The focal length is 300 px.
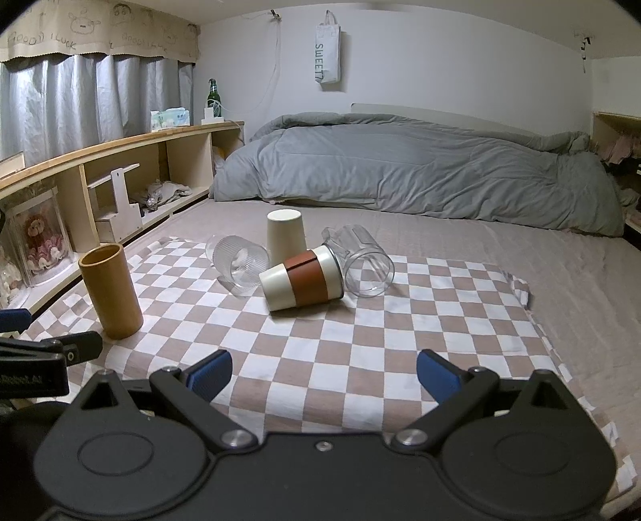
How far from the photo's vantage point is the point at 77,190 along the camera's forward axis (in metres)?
0.524

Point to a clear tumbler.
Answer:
(362, 260)

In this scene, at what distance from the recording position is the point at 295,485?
44 mm

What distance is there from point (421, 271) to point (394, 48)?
120.3 centimetres

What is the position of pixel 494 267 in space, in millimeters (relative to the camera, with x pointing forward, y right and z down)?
(516, 324, -22)

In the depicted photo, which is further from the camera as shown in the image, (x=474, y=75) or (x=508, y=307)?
(x=474, y=75)

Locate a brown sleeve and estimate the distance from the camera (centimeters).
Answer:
(303,277), 38.0 centimeters

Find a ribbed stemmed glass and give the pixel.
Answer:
(237, 262)

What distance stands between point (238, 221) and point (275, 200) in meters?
0.226

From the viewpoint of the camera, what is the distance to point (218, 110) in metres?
1.266

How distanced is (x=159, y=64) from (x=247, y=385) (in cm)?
145.0

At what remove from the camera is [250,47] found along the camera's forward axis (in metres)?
1.131

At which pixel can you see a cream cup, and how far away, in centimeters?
(285, 236), 44.6 centimeters

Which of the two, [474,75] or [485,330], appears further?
[474,75]

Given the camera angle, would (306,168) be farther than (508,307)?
Yes

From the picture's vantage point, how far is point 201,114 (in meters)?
1.332

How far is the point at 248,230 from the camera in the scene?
2.735 ft

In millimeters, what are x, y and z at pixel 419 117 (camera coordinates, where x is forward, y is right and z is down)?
(1195, 425, -746)

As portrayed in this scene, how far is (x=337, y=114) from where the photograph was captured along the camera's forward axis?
120.6 centimetres

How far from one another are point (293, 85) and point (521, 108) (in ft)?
3.706

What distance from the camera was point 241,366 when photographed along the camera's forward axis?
31.4cm
